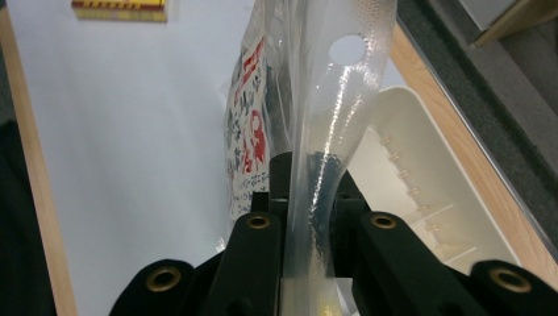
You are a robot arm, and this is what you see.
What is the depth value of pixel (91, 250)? About 0.312 m
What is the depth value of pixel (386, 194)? About 0.371 m
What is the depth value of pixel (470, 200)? About 0.295 m
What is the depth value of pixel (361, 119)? About 0.079 m
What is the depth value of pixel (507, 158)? About 1.126 m
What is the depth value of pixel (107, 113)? About 0.365 m
